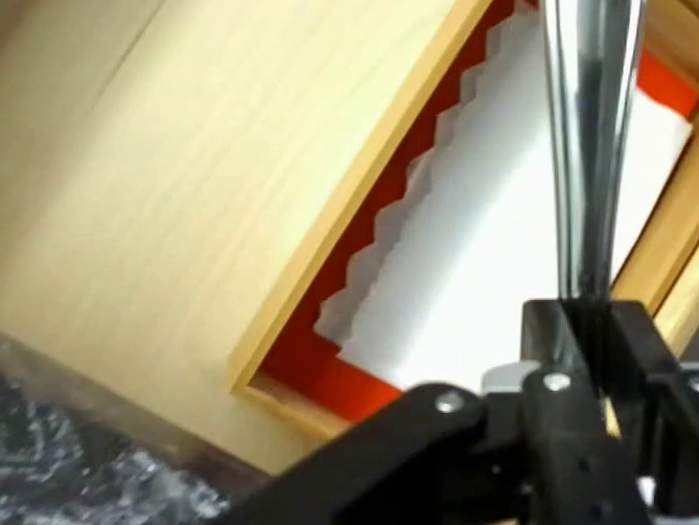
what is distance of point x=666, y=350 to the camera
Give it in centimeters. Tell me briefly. Point x=666, y=350 is at a depth of 14 cm.
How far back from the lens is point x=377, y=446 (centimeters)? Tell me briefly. From the lens, point x=377, y=446 is about 11 cm away.
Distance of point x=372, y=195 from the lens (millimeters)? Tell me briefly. The z-distance from the camera to point x=372, y=195 is 376 mm.
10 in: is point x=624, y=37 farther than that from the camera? no
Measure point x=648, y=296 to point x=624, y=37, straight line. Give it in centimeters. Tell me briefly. The estimated distance from point x=624, y=37 to point x=648, y=296 is 23 cm.
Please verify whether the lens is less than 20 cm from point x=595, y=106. yes
